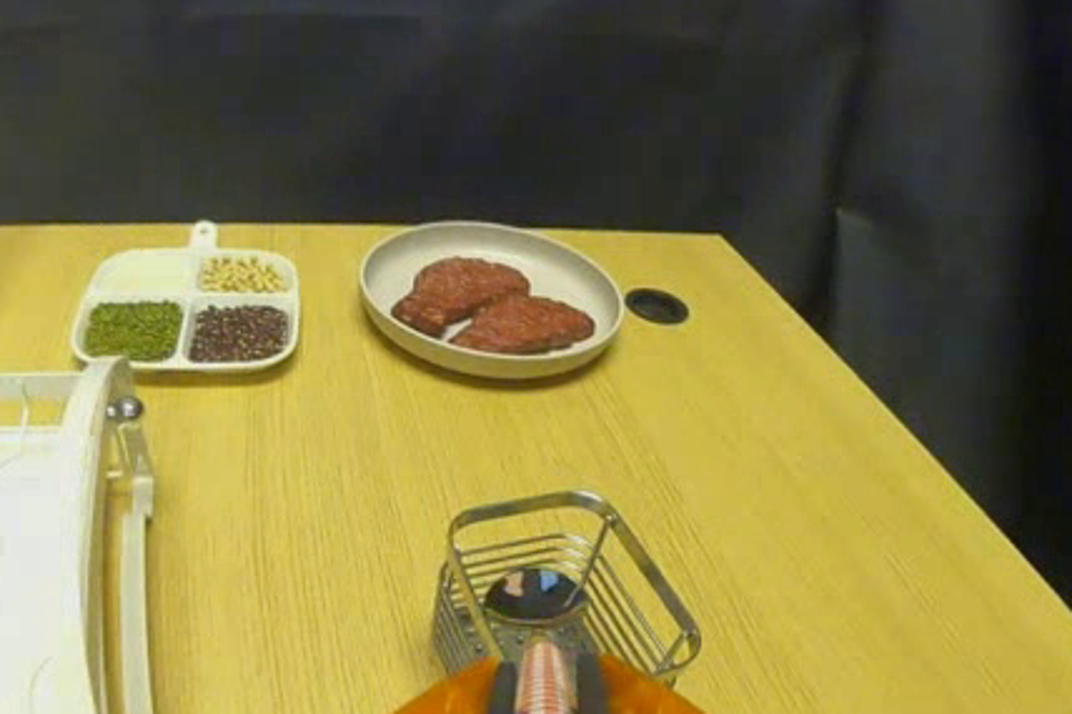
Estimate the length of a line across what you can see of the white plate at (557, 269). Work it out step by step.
Physical span: about 20.4 cm
Opposite edges: (360, 272), (617, 329)
Span in the image = sqrt((617 - 360)^2 + (329 - 272)^2) = 263 px
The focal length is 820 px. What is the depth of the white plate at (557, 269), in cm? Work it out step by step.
Distance = focal length * physical span / span in the image = 820 * 20.4 / 263 = 63.6 cm
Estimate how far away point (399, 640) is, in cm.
35.3
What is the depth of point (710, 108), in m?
1.002
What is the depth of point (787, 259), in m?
1.120
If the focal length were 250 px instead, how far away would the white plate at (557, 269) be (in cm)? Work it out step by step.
Distance = focal length * physical span / span in the image = 250 * 20.4 / 263 = 19.4 cm
